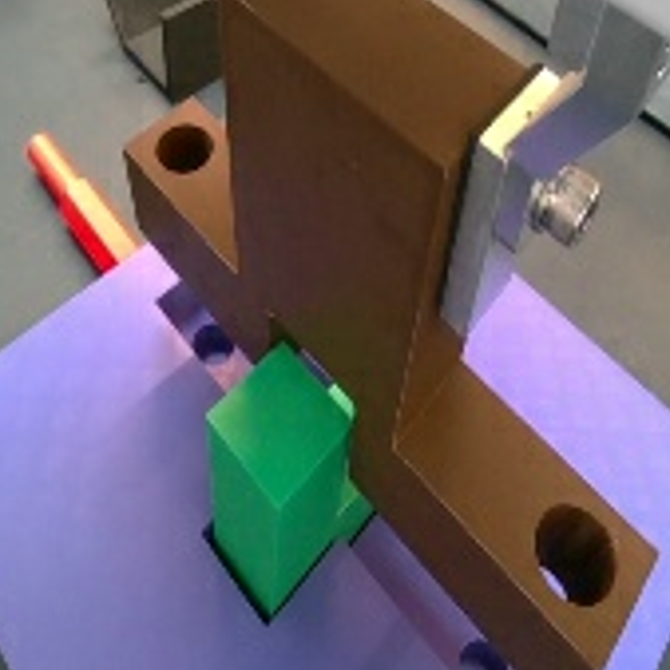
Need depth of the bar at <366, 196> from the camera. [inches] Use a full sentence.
In camera coordinates, the bar at <366, 196> has a depth of 5.0in.
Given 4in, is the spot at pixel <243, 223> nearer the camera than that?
nope
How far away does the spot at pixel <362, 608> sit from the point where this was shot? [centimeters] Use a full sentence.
Along the camera's viewing axis, the spot at pixel <362, 608> is 20.8cm out.
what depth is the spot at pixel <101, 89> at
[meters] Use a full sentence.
The depth of the spot at pixel <101, 89> is 0.410m.
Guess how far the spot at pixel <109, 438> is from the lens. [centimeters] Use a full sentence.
In camera coordinates, the spot at pixel <109, 438> has a depth of 22.8cm.
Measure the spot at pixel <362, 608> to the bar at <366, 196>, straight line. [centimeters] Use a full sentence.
As the crow flies, the spot at pixel <362, 608> to the bar at <366, 196> is 12.0cm.
